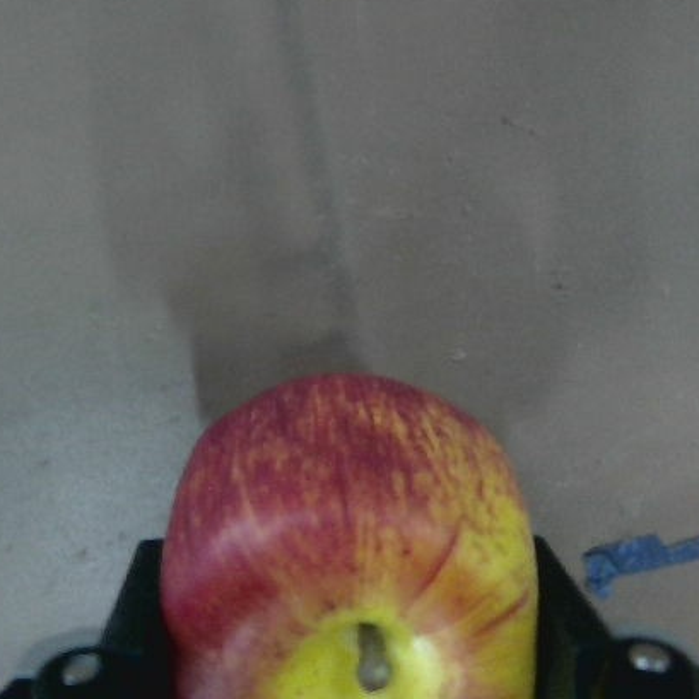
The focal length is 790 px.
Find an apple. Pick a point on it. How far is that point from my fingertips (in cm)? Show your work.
Where the fingertips would meet: at (340, 580), depth: about 16.0 cm
Apple: at (351, 552), depth: about 11.6 cm
Forward = object depth - fingertip depth = 11.6 - 16.0 = -4.4 cm
Right of the fingertips: about -0.1 cm
Down from the fingertips: about -2.0 cm
Distance = sqrt(forward^2 + right^2 + down^2) = sqrt((-4.4)^2 + (-0.1)^2 + (-2.0)^2) = 4.8 cm
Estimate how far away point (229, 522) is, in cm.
12.2
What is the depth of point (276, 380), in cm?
17.4
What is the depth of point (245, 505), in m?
0.122
